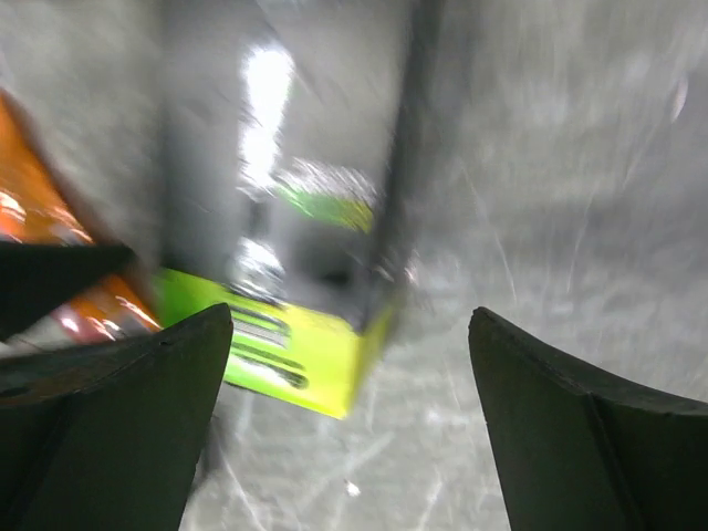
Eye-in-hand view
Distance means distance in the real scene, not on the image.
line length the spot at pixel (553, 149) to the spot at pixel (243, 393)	22.1cm
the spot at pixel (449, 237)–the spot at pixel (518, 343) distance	10.3cm
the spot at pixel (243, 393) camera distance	27.2cm
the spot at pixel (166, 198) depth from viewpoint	17.9cm
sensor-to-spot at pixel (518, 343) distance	10.7cm
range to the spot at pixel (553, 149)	18.2cm
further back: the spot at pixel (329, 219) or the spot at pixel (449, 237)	The spot at pixel (449, 237)
